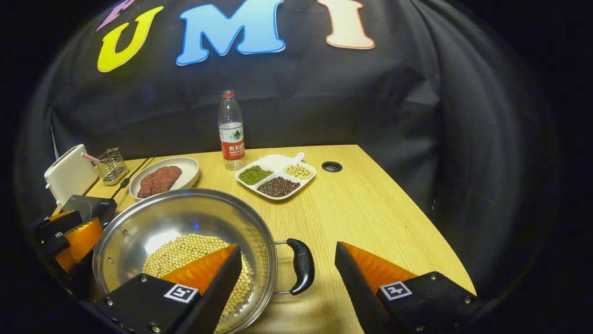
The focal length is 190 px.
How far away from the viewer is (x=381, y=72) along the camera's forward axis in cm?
47.1

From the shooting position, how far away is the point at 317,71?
1.555 ft

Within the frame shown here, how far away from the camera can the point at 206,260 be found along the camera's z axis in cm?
10.2

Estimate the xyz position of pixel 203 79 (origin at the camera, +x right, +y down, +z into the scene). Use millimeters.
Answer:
(-280, -309, 445)

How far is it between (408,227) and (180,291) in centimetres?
34.6

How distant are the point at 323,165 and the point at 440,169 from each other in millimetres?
503

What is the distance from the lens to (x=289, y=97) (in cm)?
51.1

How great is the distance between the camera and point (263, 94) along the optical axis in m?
0.50

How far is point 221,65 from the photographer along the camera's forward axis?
0.43 m

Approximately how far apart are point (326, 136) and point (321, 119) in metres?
0.07

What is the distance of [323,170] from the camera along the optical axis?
17.99 inches

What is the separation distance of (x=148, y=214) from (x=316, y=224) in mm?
294

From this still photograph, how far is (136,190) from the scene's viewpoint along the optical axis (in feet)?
1.05

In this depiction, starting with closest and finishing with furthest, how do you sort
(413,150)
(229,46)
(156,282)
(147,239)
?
(156,282) < (147,239) < (229,46) < (413,150)

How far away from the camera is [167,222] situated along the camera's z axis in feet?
0.77

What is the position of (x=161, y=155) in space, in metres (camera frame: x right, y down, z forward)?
(-0.493, -0.055, 0.531)

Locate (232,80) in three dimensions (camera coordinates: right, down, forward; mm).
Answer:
(-187, -296, 465)

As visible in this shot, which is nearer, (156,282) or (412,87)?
(156,282)

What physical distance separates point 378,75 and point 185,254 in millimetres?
703

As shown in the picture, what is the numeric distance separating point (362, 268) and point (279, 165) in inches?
14.83

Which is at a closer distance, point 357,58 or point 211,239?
point 211,239

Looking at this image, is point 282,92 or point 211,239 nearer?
point 211,239

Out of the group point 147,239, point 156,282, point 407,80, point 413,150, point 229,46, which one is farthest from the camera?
point 413,150
